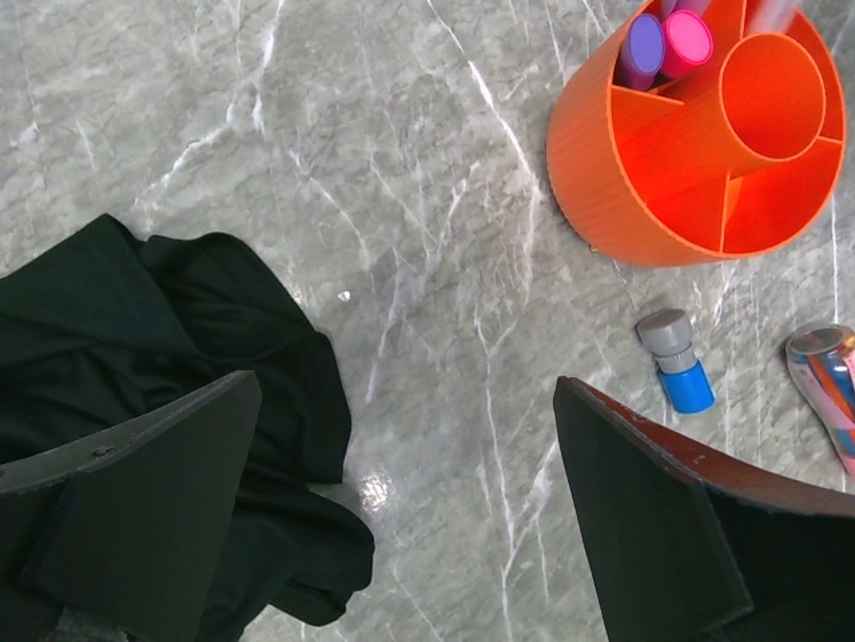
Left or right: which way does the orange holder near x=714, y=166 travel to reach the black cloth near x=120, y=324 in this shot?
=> left
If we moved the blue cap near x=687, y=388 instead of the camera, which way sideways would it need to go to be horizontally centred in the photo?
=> left
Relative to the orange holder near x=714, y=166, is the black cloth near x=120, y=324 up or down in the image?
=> down
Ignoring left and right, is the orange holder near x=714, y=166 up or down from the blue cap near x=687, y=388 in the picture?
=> up
